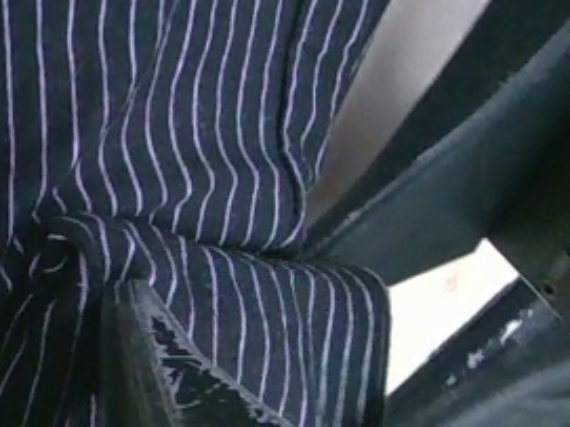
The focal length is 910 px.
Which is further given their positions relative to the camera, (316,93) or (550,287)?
(550,287)

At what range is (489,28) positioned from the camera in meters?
0.197

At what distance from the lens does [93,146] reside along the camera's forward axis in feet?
0.489

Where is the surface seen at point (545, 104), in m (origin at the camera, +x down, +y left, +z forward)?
(-0.023, -0.053, 0.203)

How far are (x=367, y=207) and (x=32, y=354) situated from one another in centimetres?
8.1

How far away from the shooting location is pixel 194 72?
16.3 centimetres

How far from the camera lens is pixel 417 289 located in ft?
0.976

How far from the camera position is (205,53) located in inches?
6.44

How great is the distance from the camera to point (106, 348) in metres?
0.135

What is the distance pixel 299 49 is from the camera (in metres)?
0.181

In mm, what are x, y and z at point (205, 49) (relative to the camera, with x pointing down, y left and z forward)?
(-30, 15, 163)

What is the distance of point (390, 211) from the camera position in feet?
0.648

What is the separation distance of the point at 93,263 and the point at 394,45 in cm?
12.5

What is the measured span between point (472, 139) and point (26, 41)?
9.8cm

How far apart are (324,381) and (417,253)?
0.052m

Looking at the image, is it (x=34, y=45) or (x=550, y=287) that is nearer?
(x=34, y=45)

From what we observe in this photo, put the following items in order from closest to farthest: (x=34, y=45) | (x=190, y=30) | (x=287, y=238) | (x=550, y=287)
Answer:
(x=34, y=45)
(x=190, y=30)
(x=287, y=238)
(x=550, y=287)

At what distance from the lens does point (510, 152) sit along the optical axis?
20.9 centimetres

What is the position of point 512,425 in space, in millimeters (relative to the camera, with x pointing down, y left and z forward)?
(39, -40, 182)

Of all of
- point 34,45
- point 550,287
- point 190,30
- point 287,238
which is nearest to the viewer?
point 34,45

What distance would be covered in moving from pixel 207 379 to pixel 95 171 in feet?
0.184

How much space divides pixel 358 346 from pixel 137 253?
55mm
